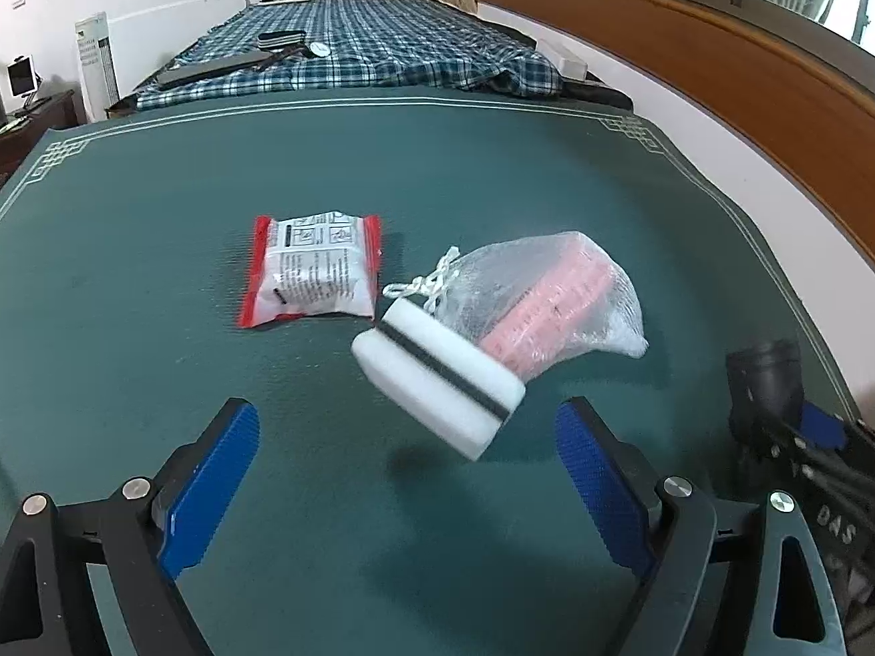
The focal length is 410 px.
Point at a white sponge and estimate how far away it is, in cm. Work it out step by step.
Pixel: (438, 377)
Endpoints: (374, 329), (502, 424)
Size in the image = √((502 - 374)² + (424 - 329)²) = 159 px
True size ≈ 5.5 cm
Depth = focal length · true size / size in the image = 410 · 5.5 / 159 = 14.2 cm
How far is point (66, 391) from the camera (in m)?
0.153
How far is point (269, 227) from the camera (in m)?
0.201
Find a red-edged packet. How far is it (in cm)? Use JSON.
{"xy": [312, 265], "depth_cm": 18.8}
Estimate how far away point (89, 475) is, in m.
0.129
